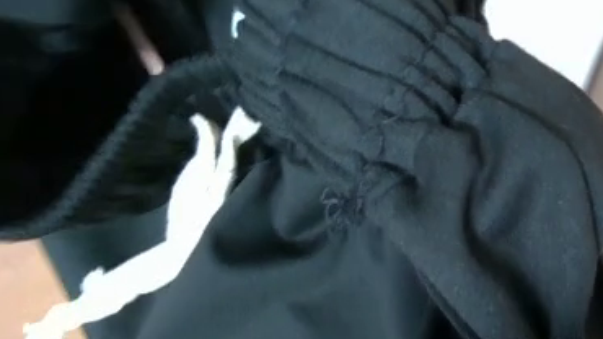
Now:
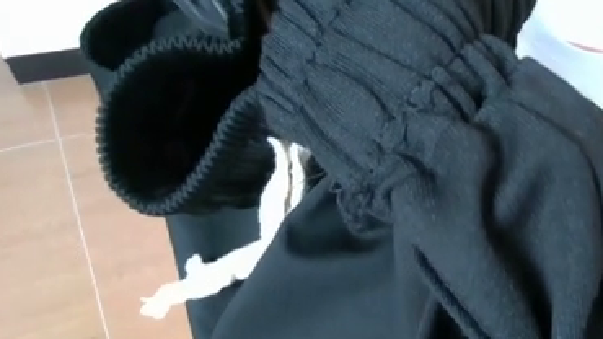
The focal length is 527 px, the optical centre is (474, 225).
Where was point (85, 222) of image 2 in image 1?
out of view
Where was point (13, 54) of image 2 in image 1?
out of view
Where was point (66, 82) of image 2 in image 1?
out of view
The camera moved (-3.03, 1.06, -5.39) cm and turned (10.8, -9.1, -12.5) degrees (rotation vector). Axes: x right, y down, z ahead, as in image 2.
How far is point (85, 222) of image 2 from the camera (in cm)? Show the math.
Match in image 1: out of view, so can't triangulate
Estimated depth ≈ 125.1 cm
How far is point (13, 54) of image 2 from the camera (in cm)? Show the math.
Match in image 1: out of view, so can't triangulate
Estimated depth ≈ 135.8 cm
